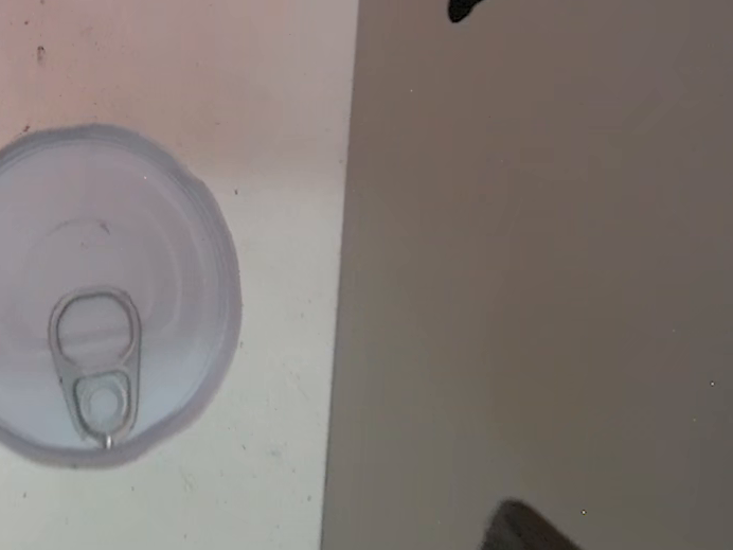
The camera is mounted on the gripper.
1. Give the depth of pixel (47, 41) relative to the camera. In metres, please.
~0.213 metres
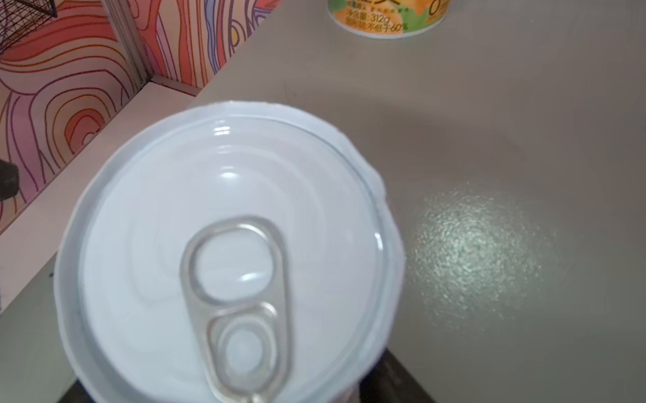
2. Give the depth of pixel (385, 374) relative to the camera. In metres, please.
~0.089 metres
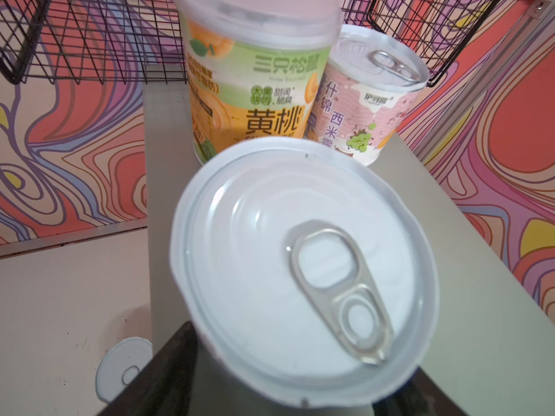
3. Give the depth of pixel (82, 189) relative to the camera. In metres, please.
~0.420 metres
